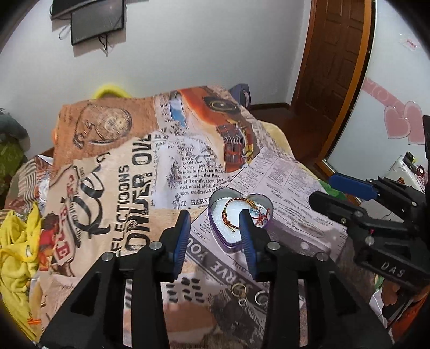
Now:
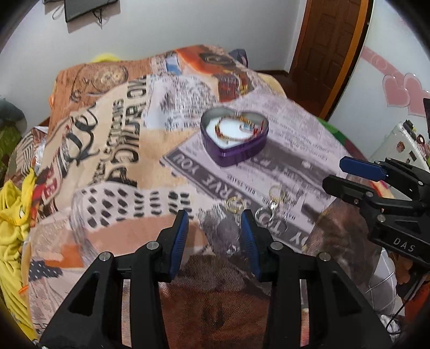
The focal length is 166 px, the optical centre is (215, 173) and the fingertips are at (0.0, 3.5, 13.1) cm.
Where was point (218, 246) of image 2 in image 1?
[224, 324]
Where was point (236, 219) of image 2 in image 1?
[239, 302]
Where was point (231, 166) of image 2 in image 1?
[236, 252]
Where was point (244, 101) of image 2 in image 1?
[250, 169]
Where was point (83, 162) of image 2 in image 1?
[95, 236]
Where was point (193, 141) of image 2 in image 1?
[200, 223]
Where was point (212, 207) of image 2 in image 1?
[220, 291]
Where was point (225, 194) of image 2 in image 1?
[230, 280]
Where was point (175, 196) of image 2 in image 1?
[187, 282]
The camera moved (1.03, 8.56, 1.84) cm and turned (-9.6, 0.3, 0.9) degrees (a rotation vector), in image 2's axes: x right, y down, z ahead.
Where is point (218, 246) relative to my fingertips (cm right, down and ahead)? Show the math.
Match in image 1: (224, 324)
Lens distortion: too large to triangulate
Estimated depth ≈ 14.1 cm
Right of the camera ≈ 0.3 cm
Down from the camera ≈ 6.7 cm
From the fingertips = (right, down, depth) - fingertips = (0.3, 6.7, 14.1) - (0.0, 3.5, 13.1) = (0.3, 3.2, 1.0) cm
If I closed now, would that point be between the fingertips? no
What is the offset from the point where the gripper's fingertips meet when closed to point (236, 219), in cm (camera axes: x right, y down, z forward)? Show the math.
Match in image 1: (239, 302)
Lens distortion: too large to triangulate
Estimated depth ≈ 16.9 cm
Right of the camera ≈ 2.2 cm
Down from the camera ≈ 4.9 cm
From the fingertips = (right, down, depth) - fingertips = (2.2, 4.9, 16.9) - (0.0, 3.5, 13.1) = (2.2, 1.4, 3.8) cm
If I closed now, would that point be between the fingertips? no
